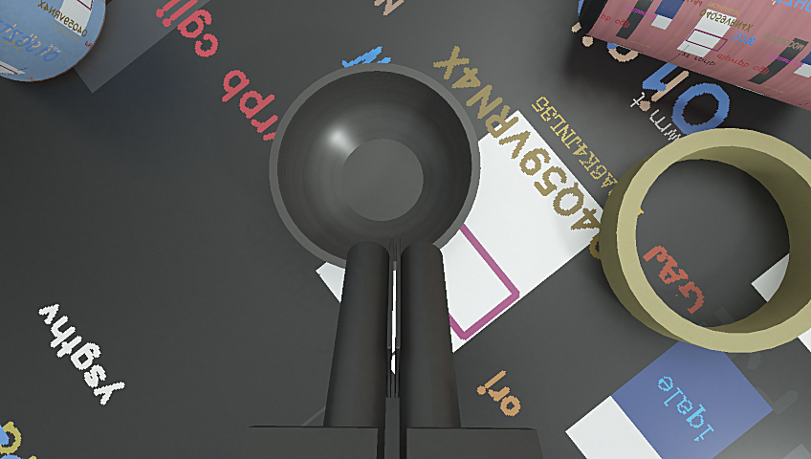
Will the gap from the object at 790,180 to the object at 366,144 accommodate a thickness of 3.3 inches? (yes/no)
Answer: no
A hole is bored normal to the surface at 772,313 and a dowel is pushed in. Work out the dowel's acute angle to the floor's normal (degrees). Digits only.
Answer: 90
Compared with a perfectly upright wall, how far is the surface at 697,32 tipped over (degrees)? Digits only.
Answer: 21
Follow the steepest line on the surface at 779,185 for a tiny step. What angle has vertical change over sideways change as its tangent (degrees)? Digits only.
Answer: 90
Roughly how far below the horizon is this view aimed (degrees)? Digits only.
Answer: 84
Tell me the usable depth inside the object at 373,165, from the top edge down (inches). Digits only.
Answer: 1.2
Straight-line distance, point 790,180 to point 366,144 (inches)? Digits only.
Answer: 7.2
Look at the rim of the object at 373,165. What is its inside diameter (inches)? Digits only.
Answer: 3.1
